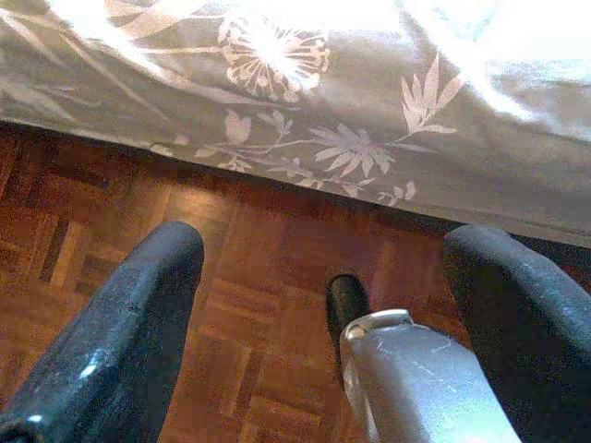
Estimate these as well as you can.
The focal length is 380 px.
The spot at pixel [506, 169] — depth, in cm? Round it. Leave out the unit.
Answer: 25
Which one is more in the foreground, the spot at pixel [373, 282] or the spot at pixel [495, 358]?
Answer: spot at pixel [495, 358]
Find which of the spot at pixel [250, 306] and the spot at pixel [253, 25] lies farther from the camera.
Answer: spot at pixel [250, 306]
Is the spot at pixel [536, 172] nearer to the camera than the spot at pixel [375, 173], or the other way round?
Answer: spot at pixel [536, 172]
